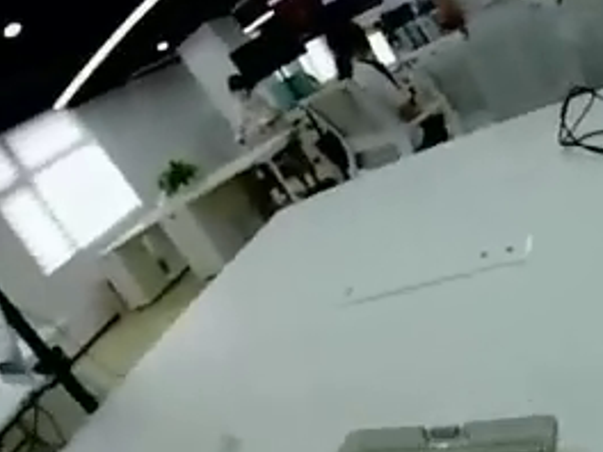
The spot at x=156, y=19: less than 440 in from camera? Yes.
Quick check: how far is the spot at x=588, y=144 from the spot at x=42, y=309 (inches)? 196.5 in.
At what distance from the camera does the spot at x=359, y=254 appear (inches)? 30.1 in.
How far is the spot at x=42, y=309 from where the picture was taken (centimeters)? 443.8 cm.
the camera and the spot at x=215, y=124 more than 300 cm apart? Yes.
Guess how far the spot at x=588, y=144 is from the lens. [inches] 24.9 in.
